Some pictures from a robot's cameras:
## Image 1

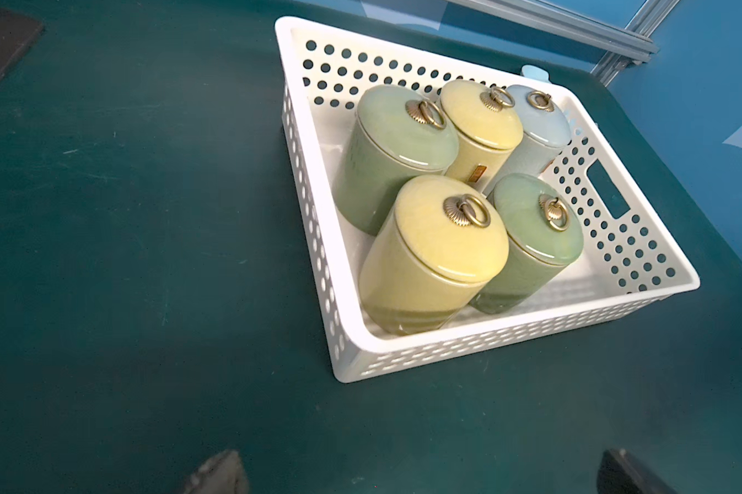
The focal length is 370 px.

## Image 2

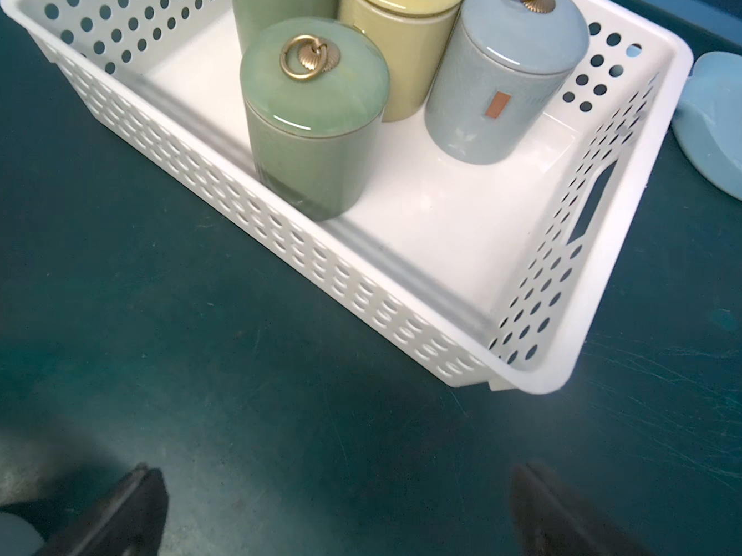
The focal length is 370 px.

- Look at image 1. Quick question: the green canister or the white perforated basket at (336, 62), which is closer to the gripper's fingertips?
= green canister
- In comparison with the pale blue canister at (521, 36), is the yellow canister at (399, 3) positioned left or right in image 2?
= left
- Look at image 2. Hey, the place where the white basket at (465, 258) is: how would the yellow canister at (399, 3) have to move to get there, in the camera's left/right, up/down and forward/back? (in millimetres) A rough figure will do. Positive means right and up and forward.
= (57, -140, 47)
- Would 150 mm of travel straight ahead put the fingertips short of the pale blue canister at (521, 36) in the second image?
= yes
